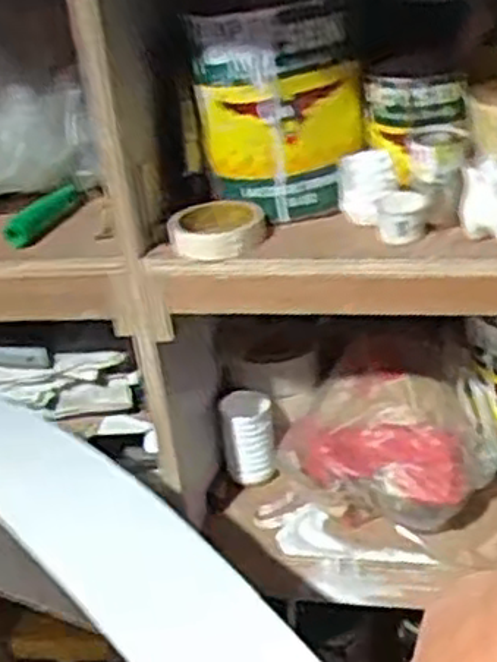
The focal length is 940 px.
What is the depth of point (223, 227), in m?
0.900
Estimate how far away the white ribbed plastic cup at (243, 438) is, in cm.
113.0
